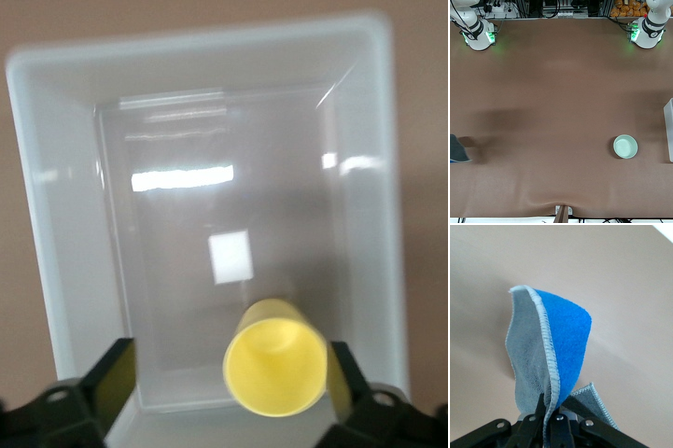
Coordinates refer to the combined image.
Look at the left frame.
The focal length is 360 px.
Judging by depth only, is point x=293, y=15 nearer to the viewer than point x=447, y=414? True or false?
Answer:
False.
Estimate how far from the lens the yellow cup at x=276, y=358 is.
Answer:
Its depth is about 13.1 in.
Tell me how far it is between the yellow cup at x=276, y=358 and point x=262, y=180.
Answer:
They're about 6.5 in apart.
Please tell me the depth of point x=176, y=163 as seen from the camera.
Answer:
Close to 13.3 in.
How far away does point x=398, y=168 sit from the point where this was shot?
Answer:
Approximately 12.7 in.
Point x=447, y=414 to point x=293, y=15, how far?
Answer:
Estimated: 12.9 in.
